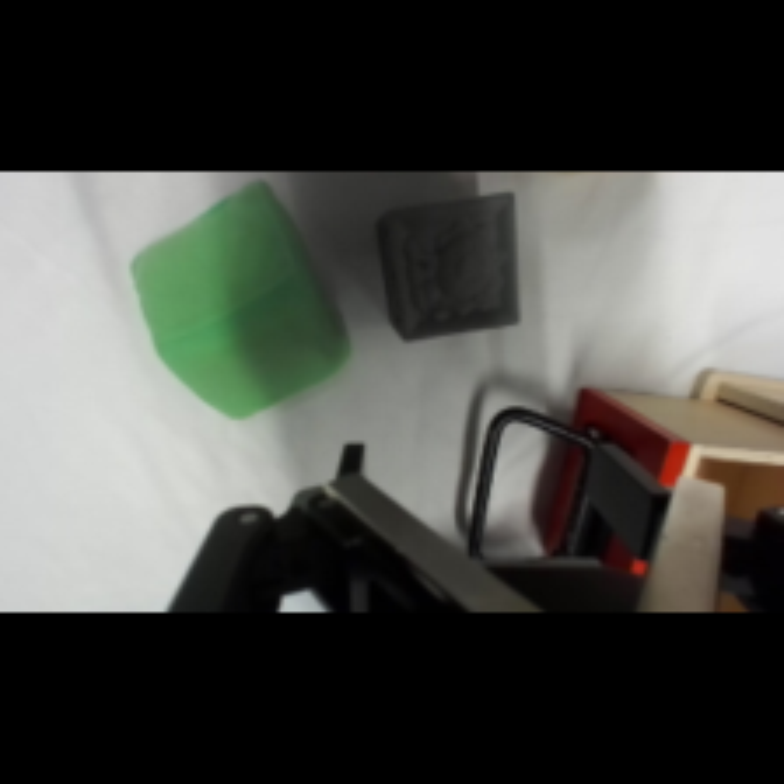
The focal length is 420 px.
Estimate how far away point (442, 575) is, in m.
0.077
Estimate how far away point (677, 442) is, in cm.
19.1
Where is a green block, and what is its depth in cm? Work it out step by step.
Pixel: (232, 302)
Edge pixels: (193, 223), (280, 398)
Apparent size = √((280 − 193)² + (398 − 223)²) = 195 px
Real size ≈ 9.7 cm
Distance = focal length × real size ÷ apparent size = 420 × 9.7 ÷ 195 = 20.9 cm
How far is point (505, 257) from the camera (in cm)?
18.7
